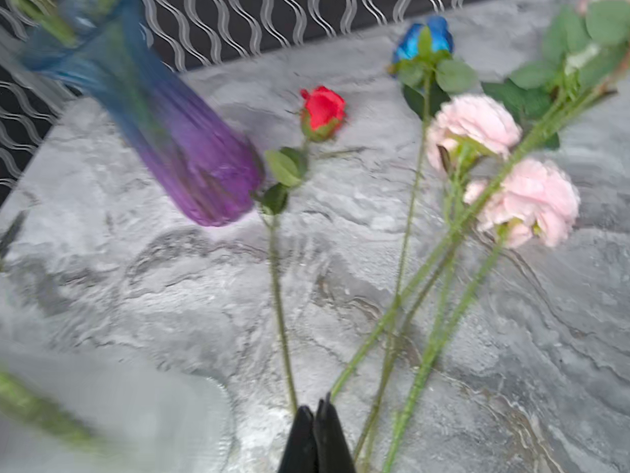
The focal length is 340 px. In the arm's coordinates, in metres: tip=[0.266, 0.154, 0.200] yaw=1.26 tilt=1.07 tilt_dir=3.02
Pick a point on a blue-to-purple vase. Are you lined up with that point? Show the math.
Blue-to-purple vase: at (203, 160)
Spot straight below the gripper: (401, 446)
Error right in the image ≈ -0.147 m
Error up in the image ≈ 0.227 m
Image right, in the arm's axes = (cos(yaw), sin(yaw)) = (cos(1.26), sin(1.26)) = (0.306, 0.952)
Image up, in the arm's axes = (-sin(yaw), cos(yaw)) = (-0.952, 0.306)
Move = error right × image right + error up × image up = -0.147 × (0.306, 0.952) + 0.227 × (-0.952, 0.306) = (-0.261, -0.070) m
New position = tip + move = (0.266, 0.154) + (-0.261, -0.070) = (0.005, 0.084) m
Distance to move = √((-0.261)² + (-0.070)²) = 0.270 m
Lined up (within 0.02 m)? 0.270 ≥ 0.02, so no
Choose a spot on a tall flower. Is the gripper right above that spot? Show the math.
Tall flower: at (534, 203)
Spot straight below the gripper: (401, 446)
Error right in the image ≈ 0.127 m
Error up in the image ≈ 0.145 m
Image right, in the arm's axes = (cos(yaw), sin(yaw)) = (cos(1.26), sin(1.26)) = (0.306, 0.952)
Image up, in the arm's axes = (-sin(yaw), cos(yaw)) = (-0.952, 0.306)
Move = error right × image right + error up × image up = 0.127 × (0.306, 0.952) + 0.145 × (-0.952, 0.306) = (-0.099, 0.165) m
New position = tip + move = (0.266, 0.154) + (-0.099, 0.165) = (0.167, 0.319) m
Distance to move = √((-0.099)² + 0.165²) = 0.192 m
Lined up (within 0.02 m)? 0.192 ≥ 0.02, so no
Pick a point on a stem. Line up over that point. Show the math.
Stem: at (274, 224)
Spot straight below the gripper: (401, 446)
Error right in the image ≈ -0.112 m
Error up in the image ≈ 0.204 m
Image right, in the arm's axes = (cos(yaw), sin(yaw)) = (cos(1.26), sin(1.26)) = (0.306, 0.952)
Image up, in the arm's axes = (-sin(yaw), cos(yaw)) = (-0.952, 0.306)
Move = error right × image right + error up × image up = -0.112 × (0.306, 0.952) + 0.204 × (-0.952, 0.306) = (-0.228, -0.044) m
New position = tip + move = (0.266, 0.154) + (-0.228, -0.044) = (0.038, 0.110) m
Distance to move = √((-0.228)² + (-0.044)²) = 0.232 m
Lined up already (within 0.02 m)? 0.232 ≥ 0.02, so no
